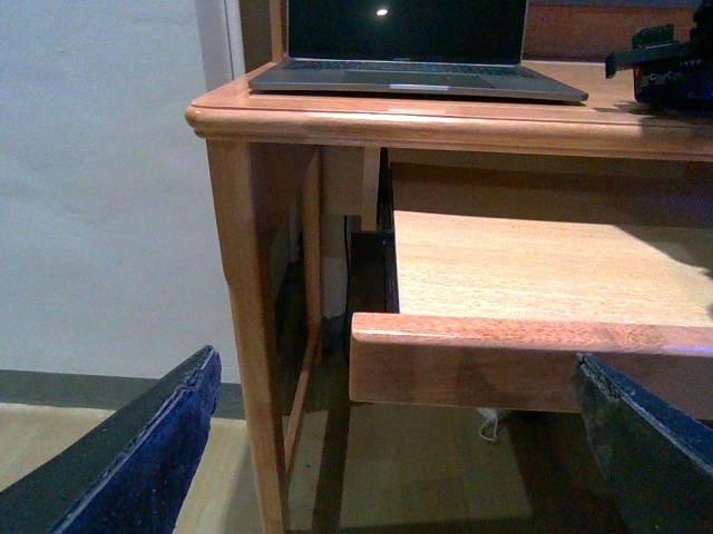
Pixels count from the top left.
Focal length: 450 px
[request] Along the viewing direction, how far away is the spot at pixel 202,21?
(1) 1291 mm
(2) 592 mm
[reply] 2
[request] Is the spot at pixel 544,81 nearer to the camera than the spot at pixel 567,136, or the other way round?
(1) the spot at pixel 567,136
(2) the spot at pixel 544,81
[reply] 1
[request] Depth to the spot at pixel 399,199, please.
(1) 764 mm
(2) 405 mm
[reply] 2
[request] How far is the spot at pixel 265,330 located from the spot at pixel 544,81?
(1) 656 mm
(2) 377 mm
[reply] 2
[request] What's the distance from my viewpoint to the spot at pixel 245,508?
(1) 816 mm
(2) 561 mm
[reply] 1
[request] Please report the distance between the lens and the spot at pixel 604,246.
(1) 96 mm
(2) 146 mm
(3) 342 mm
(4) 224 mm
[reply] 3
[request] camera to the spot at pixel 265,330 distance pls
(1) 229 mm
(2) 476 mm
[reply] 2
